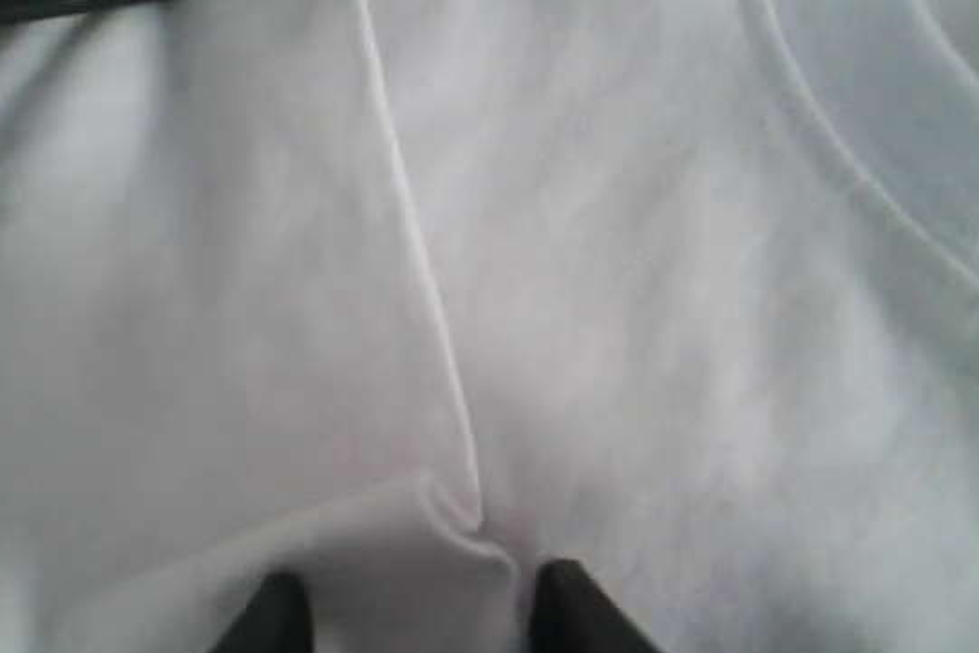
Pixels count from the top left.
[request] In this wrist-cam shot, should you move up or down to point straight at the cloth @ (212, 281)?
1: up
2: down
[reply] 1
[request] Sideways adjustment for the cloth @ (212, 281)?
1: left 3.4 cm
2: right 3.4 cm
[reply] 1
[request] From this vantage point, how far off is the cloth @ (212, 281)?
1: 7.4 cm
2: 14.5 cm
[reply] 2
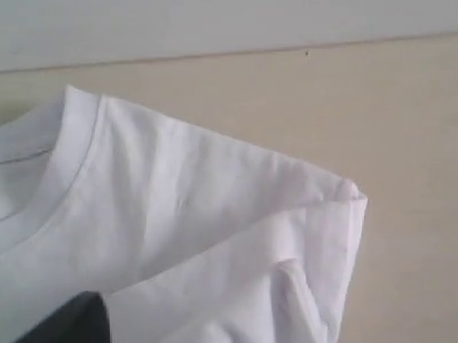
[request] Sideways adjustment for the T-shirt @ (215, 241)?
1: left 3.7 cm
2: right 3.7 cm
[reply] 1
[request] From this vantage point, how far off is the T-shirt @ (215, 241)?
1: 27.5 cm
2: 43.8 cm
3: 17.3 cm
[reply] 1
